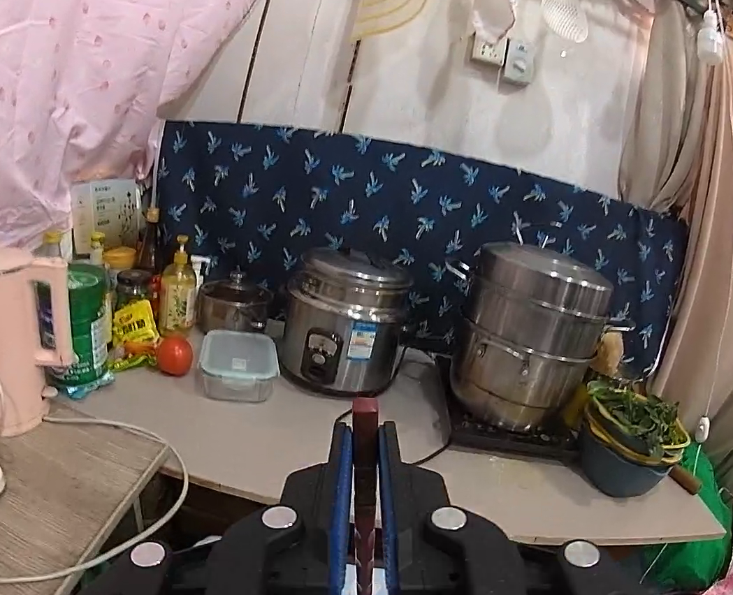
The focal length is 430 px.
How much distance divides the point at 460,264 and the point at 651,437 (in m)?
0.616

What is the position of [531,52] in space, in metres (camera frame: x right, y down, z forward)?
(0.451, -0.680, 0.982)

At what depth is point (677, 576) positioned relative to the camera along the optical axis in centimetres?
65.6

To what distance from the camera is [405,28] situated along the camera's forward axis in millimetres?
1010

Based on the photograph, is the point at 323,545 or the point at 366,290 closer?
the point at 323,545

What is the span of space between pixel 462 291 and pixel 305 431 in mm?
569

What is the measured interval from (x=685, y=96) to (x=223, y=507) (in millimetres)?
1472

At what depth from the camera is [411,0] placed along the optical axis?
2.473 ft

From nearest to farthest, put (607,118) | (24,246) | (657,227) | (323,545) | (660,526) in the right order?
(323,545) → (660,526) → (24,246) → (657,227) → (607,118)

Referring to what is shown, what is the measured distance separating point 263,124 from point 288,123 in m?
0.110

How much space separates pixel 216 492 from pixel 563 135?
3.941 feet

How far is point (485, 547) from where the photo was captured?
0.065 metres

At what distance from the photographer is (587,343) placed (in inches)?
28.14

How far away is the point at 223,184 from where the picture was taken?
1046mm

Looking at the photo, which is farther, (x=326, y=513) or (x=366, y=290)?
(x=366, y=290)

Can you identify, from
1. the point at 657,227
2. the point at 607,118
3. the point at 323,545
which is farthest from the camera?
the point at 607,118

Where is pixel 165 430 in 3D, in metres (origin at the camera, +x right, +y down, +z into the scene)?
(-0.324, 0.211, 0.615)

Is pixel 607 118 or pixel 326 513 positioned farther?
pixel 607 118

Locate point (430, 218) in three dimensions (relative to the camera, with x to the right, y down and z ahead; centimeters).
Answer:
(15.4, -19.1, 102.4)

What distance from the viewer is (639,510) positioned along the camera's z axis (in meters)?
0.624

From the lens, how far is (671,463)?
60.3 centimetres

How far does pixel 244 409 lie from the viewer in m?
0.733

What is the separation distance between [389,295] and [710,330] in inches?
34.16
